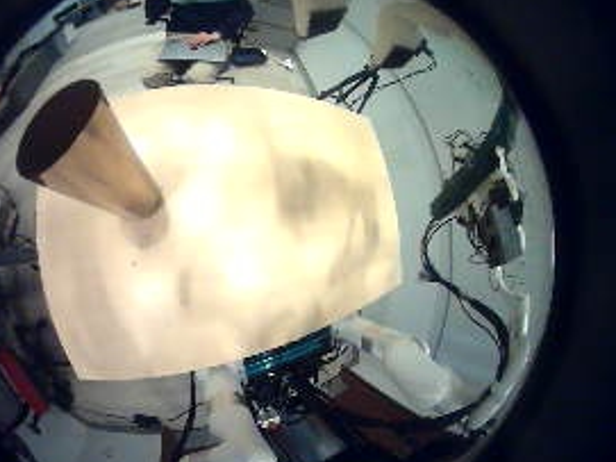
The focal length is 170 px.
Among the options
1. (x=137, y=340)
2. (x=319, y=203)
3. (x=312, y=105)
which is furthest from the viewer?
(x=312, y=105)

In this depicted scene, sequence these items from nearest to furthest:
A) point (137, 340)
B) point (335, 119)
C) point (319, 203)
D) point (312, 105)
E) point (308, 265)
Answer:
point (137, 340), point (308, 265), point (319, 203), point (312, 105), point (335, 119)

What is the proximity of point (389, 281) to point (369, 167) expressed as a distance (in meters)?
0.464

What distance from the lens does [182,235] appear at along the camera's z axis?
0.282 metres

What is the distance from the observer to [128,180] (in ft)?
0.398

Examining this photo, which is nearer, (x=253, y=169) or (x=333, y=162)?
(x=253, y=169)

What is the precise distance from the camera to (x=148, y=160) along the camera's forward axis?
0.802 ft

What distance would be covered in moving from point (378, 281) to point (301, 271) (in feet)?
1.227

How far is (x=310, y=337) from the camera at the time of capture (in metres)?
0.514

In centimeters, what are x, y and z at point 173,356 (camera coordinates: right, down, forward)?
(-27.5, 28.6, 23.3)

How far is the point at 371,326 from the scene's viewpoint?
50.3 centimetres

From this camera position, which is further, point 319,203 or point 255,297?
point 319,203

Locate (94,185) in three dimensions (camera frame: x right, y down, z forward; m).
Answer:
(-0.191, -0.054, 0.072)

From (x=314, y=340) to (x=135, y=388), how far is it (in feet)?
4.412

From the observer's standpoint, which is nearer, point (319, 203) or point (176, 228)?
point (176, 228)

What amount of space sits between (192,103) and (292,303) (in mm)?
592

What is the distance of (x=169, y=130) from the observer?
275 millimetres

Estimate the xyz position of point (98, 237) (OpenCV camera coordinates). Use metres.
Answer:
(-0.404, 0.001, 0.165)

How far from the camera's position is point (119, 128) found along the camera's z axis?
3.21 inches

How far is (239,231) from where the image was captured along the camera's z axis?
1.178 feet

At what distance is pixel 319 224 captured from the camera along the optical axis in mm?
497

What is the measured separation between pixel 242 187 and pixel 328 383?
6.876 ft

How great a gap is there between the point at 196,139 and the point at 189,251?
26.6 cm
